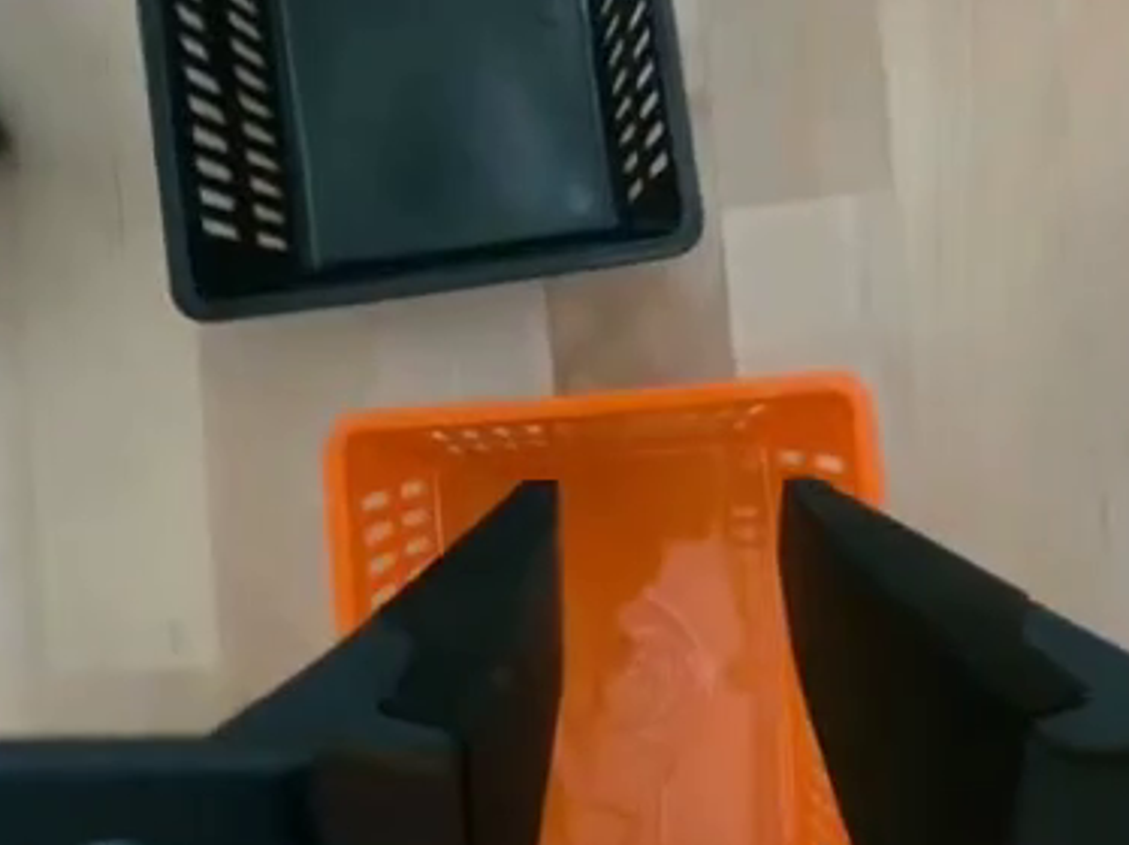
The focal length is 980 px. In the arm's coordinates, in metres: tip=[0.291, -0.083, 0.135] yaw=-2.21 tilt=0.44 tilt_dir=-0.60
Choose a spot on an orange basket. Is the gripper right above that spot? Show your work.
Orange basket: at (605, 469)
Spot straight below the gripper: (639, 490)
Gap right in the picture ≈ -0.009 m
Gap up in the picture ≈ 0.006 m
Picture right, in the arm's axes = (cos(yaw), sin(yaw)) = (cos(-2.21), sin(-2.21)) = (-0.597, -0.803)
Picture up, in the arm's axes = (-sin(yaw), cos(yaw)) = (0.803, -0.597)
Move = gap right × picture right + gap up × picture up = -0.009 × (-0.597, -0.803) + 0.006 × (0.803, -0.597) = (0.010, 0.004) m
Goal = tip + move = (0.291, -0.083) + (0.010, 0.004) = (0.301, -0.079) m
Distance to move = √(0.010² + 0.004²) = 0.011 m
Lined up (within 0.02 m)? 0.011 < 0.02, so yes
